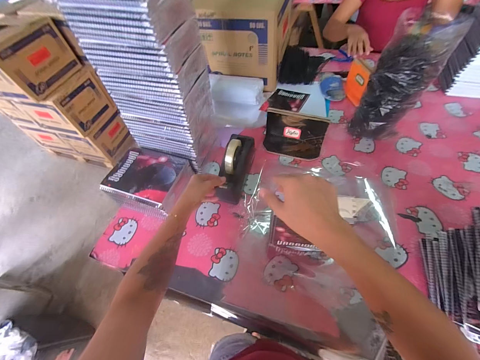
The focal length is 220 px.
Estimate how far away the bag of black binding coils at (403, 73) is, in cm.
64.3
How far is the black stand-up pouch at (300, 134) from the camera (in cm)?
71.8
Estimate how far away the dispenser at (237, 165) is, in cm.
66.0
